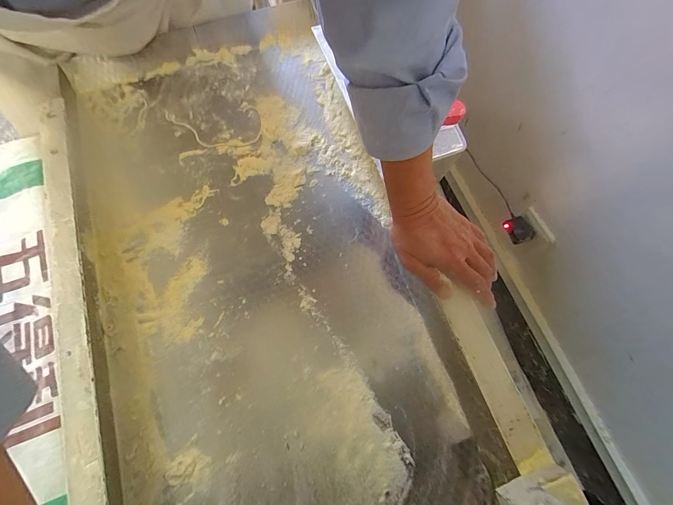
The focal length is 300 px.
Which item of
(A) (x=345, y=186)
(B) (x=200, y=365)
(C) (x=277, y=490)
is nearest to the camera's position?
(C) (x=277, y=490)

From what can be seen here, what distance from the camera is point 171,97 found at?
482mm

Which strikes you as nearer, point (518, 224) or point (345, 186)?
point (345, 186)

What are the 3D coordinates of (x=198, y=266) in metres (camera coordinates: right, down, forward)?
(-0.186, 0.019, 0.404)

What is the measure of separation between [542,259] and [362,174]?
47.9 centimetres

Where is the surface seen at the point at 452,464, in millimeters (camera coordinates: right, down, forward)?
(129, 234, 329)

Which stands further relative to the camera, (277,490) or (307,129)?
(307,129)

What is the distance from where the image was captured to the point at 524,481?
0.264 m

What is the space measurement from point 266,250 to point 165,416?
0.229 metres

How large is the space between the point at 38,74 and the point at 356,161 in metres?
0.474

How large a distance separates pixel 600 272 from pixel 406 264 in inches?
18.49

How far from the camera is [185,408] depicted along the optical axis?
1.152ft

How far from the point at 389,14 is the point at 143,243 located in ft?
1.300

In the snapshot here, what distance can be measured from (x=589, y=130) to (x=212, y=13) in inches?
24.44

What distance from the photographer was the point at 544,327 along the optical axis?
0.688m

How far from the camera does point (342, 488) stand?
12.82 inches

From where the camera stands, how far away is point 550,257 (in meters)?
0.628

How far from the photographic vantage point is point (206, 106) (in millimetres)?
478

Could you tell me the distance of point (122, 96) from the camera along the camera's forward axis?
481mm

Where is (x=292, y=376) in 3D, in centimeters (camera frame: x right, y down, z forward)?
(-5.3, 15.1, 36.3)

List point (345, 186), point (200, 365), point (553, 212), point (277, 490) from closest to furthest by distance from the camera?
point (277, 490) < point (200, 365) < point (345, 186) < point (553, 212)

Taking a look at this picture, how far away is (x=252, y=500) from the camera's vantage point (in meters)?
0.323

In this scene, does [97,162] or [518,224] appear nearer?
[97,162]
